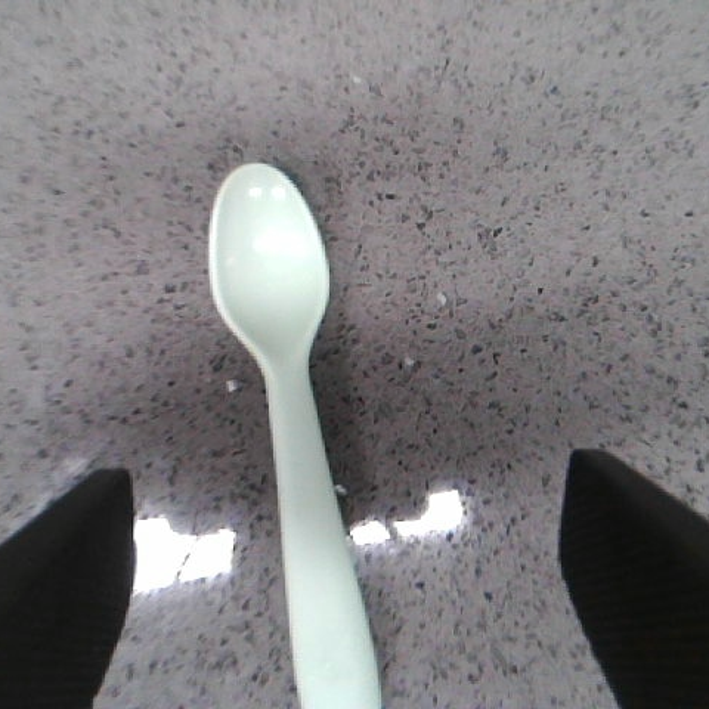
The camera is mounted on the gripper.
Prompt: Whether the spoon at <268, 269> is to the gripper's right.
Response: no

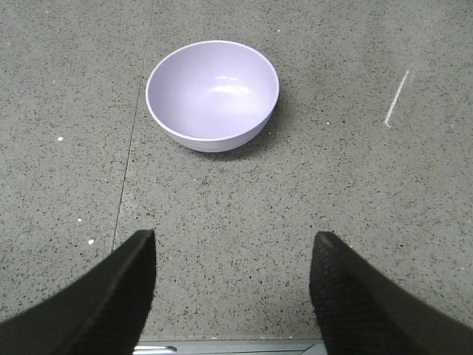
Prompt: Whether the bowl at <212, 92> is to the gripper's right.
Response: no

